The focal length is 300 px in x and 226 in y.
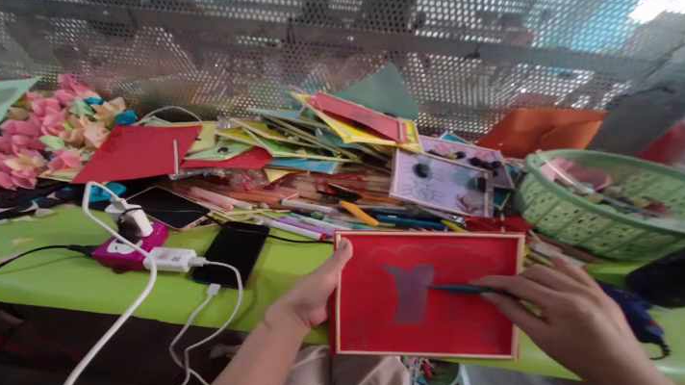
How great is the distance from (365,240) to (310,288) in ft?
0.315

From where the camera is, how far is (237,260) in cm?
38.0

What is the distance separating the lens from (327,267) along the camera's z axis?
12.17 inches

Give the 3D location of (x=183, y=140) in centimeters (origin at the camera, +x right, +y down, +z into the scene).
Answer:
(-31.7, -13.6, 60.9)

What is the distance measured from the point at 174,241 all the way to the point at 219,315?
0.169 meters

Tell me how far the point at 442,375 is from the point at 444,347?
0.953 metres

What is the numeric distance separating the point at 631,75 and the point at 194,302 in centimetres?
86.8

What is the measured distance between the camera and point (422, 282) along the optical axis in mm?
342

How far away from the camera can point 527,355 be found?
33.3cm

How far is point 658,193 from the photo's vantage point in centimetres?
71.1

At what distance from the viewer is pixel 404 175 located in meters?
0.570

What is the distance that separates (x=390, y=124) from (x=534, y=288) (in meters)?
0.455

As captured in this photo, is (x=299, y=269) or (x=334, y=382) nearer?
(x=299, y=269)

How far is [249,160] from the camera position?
0.504m

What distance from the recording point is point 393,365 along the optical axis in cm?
51.2

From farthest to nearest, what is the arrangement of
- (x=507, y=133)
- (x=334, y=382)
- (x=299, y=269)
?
1. (x=507, y=133)
2. (x=334, y=382)
3. (x=299, y=269)

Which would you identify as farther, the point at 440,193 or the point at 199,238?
the point at 440,193

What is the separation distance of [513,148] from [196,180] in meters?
0.699

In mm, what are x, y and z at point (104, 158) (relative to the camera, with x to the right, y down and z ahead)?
(-442, -88, 534)

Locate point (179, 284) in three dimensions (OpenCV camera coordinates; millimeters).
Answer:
(-203, 148, 329)

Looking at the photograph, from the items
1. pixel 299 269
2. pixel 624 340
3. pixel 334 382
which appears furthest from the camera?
pixel 334 382

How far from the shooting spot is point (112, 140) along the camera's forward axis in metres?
0.592
